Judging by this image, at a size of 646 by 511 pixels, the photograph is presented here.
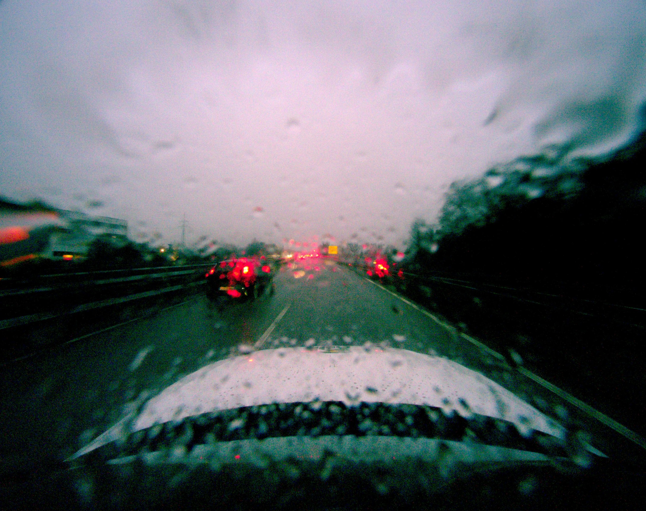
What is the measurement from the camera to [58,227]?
227ft

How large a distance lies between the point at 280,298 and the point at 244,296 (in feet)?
5.64

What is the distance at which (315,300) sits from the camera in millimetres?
8007

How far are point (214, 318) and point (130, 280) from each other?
12.8 feet

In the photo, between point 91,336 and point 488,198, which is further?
point 488,198

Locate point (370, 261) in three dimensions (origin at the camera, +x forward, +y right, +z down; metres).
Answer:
(75.09, 13.50, 2.38)

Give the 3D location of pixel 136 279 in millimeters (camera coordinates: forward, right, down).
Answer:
(8130, -6429, 840)

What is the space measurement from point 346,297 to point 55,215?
98.8m

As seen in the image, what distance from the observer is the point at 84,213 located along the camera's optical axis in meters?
75.2

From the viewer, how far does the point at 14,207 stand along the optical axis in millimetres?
63519

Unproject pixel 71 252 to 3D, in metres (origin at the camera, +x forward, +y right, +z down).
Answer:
(72.12, -76.32, -0.45)

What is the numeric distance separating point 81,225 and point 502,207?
357ft

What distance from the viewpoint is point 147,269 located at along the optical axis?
8.34m

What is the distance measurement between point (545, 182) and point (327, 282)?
5299cm

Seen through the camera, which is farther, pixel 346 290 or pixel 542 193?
pixel 542 193

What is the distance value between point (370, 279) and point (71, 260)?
2966 cm

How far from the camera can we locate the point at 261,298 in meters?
8.41

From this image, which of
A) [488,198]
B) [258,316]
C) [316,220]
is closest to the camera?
[258,316]

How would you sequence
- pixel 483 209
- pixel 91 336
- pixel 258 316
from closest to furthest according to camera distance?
pixel 91 336 < pixel 258 316 < pixel 483 209

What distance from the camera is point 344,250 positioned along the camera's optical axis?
69531 mm

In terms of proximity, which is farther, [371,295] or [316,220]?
[316,220]

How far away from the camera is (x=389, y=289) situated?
34.5ft

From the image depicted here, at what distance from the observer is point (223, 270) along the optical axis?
276 inches
